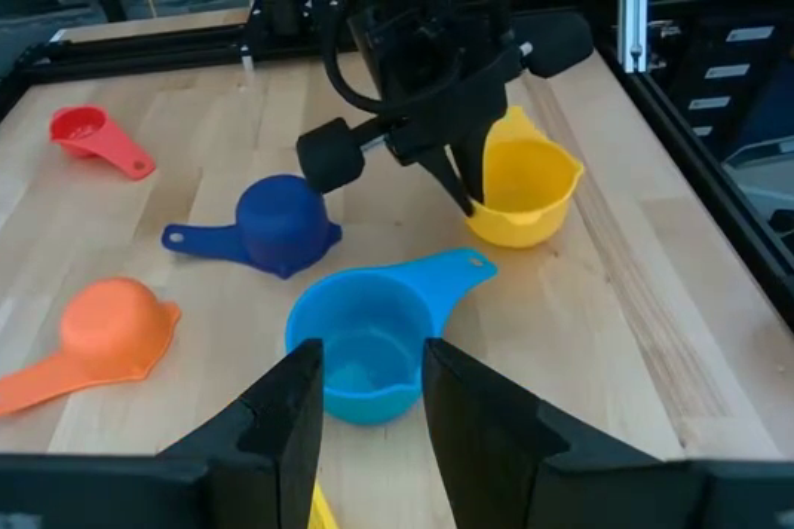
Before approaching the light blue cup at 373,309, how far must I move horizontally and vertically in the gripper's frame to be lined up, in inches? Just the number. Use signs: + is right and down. 0.8, 2.9
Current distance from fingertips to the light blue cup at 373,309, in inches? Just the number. 8.0
